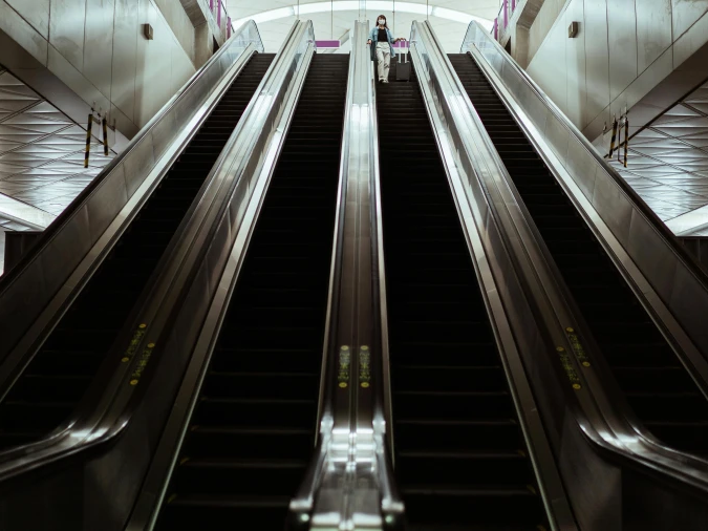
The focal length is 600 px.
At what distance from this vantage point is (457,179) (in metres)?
7.09

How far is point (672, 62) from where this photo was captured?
5999 mm

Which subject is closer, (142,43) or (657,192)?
(142,43)

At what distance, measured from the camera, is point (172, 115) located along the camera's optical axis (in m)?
8.28

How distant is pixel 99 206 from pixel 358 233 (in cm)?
260

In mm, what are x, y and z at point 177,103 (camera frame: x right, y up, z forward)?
(-2510, 2308, 8546)

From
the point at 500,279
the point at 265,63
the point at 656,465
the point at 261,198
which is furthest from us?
the point at 265,63

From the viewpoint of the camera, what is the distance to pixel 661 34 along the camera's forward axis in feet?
20.8

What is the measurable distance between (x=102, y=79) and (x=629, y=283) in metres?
6.35

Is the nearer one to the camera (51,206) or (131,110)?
(131,110)

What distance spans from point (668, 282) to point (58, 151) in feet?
25.1

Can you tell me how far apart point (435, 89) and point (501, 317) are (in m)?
6.52

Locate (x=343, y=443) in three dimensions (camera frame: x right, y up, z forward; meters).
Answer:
(-0.05, -0.91, 3.09)

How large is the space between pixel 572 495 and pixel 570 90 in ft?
26.8

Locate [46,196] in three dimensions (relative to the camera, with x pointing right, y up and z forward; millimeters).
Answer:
(-5693, 1273, 11082)

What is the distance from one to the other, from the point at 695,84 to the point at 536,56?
6.73m

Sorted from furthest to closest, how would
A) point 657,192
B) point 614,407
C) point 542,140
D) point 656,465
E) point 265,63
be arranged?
point 265,63 > point 657,192 > point 542,140 > point 614,407 > point 656,465

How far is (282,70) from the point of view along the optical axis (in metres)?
10.6

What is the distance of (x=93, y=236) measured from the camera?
5.76 metres

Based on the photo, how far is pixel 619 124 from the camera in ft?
25.0

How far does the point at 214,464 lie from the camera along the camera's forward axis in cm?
343

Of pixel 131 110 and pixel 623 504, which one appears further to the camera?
pixel 131 110

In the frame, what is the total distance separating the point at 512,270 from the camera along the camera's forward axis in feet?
15.4
